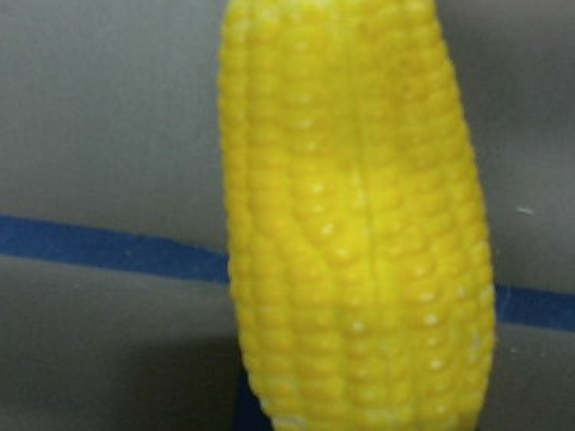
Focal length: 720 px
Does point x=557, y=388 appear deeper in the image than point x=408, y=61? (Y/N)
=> Y
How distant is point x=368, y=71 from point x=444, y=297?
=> 0.040 meters
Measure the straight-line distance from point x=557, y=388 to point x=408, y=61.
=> 0.105 meters
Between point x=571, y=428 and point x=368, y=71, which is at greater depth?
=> Point x=571, y=428
